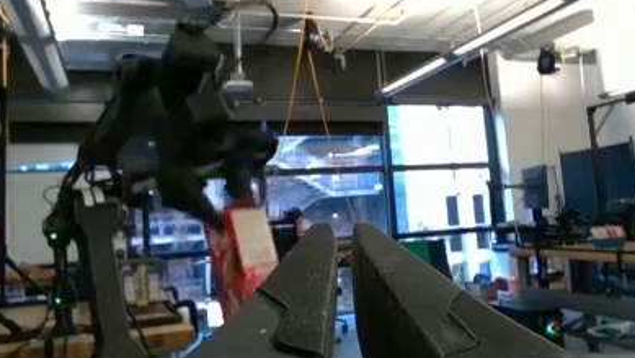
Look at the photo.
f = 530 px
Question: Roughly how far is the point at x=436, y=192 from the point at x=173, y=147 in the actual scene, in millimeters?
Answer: 4053 mm

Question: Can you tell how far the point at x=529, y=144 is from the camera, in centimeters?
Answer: 425.7 cm

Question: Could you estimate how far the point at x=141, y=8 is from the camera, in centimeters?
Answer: 338.8 cm

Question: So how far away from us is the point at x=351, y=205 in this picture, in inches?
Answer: 174.8 in

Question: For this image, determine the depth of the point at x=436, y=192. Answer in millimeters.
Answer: 4466 mm

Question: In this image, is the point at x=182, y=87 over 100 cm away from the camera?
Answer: no

